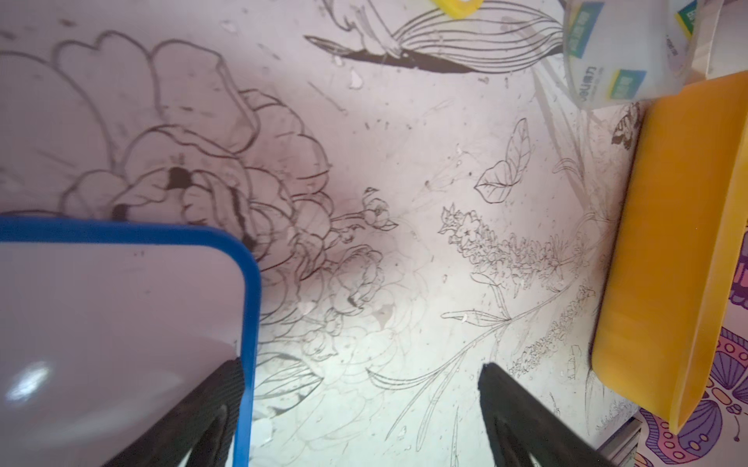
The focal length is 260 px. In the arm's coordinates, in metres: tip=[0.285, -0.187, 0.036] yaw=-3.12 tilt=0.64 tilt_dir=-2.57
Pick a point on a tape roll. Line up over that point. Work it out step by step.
Tape roll: at (627, 39)
Where the gripper would land: (327, 338)
Gap right in the image ≈ 0.195 m
Gap up in the image ≈ 0.149 m
Image right, in the arm's axes = (cos(yaw), sin(yaw)) = (cos(-3.12), sin(-3.12)) = (-1.000, -0.022)
Image up, in the arm's axes = (-sin(yaw), cos(yaw)) = (0.022, -1.000)
Move = gap right × image right + gap up × image up = 0.195 × (-1.000, -0.022) + 0.149 × (0.022, -1.000) = (-0.192, -0.153) m
New position = tip + move = (0.285, -0.187) + (-0.192, -0.153) = (0.093, -0.340) m
Length of the move = √((-0.192)² + (-0.153)²) = 0.246 m
Already lined up (within 0.02 m)? 0.246 ≥ 0.02, so no
